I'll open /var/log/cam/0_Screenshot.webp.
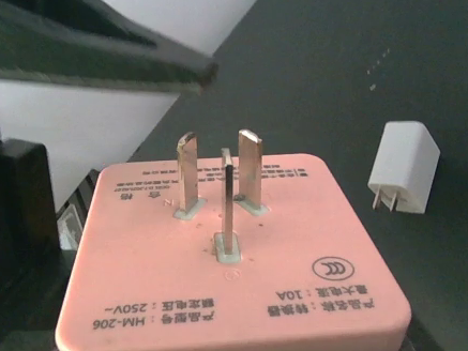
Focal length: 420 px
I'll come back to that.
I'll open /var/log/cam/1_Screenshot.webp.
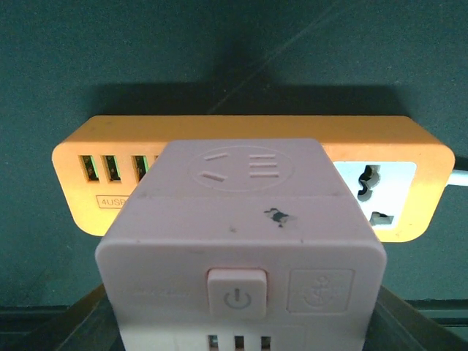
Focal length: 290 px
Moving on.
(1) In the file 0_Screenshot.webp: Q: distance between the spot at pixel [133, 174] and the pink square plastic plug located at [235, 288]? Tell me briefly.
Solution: Best guess: 4.3 cm.
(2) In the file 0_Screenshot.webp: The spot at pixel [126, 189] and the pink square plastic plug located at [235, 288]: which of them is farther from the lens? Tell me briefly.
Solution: Looks like the spot at pixel [126, 189].
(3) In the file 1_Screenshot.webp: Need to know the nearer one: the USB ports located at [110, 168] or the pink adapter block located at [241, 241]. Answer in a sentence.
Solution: The pink adapter block is closest.
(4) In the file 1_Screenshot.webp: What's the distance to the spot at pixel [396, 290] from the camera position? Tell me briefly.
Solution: Close to 18.8 cm.
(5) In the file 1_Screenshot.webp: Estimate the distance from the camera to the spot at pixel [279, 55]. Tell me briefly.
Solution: Somewhere near 12.0 cm.
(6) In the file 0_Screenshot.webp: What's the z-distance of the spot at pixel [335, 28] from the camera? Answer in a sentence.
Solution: I'd say 47.3 cm.
